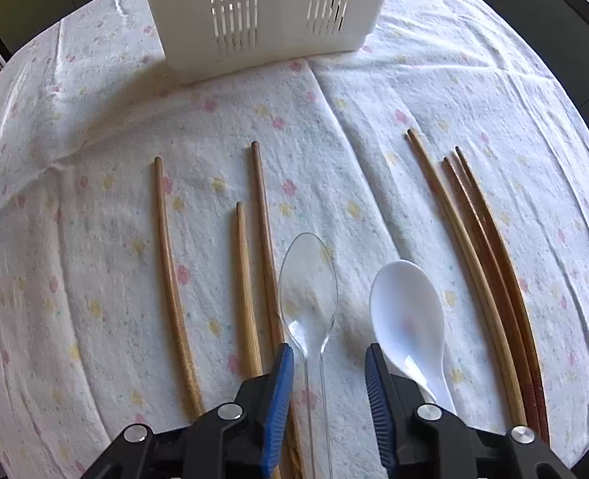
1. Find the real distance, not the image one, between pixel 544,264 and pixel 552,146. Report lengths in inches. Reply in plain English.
Pixel 552,146 lies at a distance from pixel 544,264 of about 4.5 in.
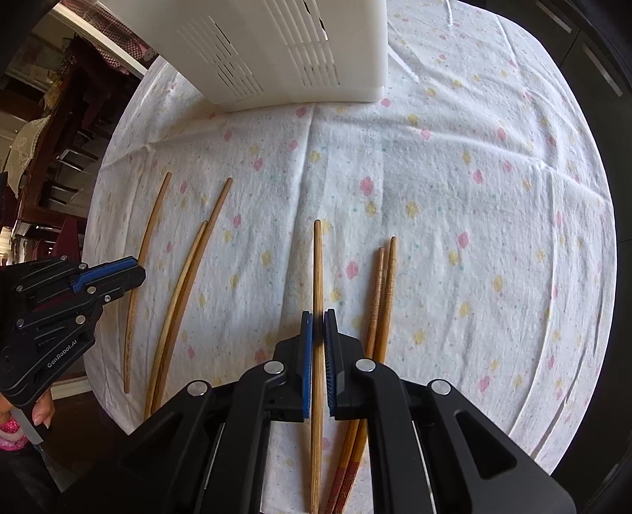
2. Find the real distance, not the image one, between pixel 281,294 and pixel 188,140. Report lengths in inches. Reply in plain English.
Pixel 188,140 lies at a distance from pixel 281,294 of about 6.3 in.
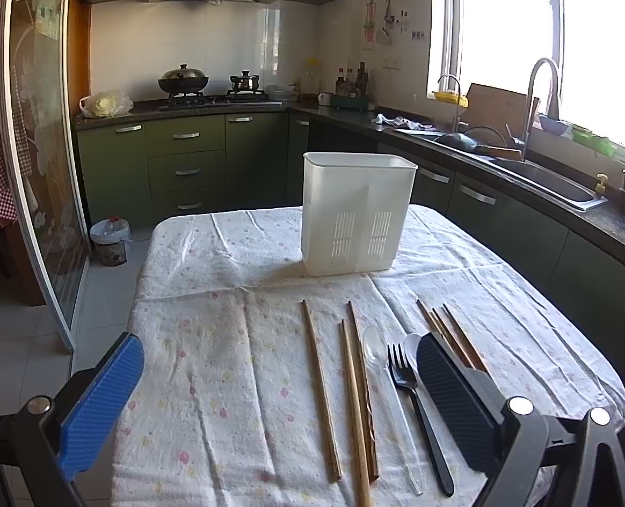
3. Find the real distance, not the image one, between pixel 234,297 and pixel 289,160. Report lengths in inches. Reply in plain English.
Pixel 289,160 lies at a distance from pixel 234,297 of about 70.0 in.
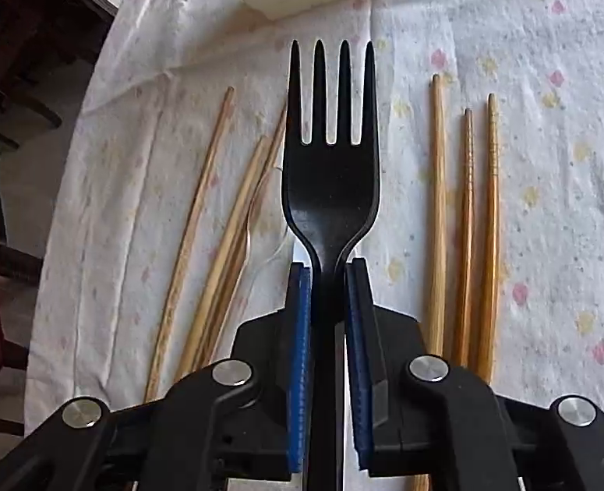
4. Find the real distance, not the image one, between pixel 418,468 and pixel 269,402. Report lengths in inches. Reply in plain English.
Pixel 269,402 lies at a distance from pixel 418,468 of about 1.2 in.
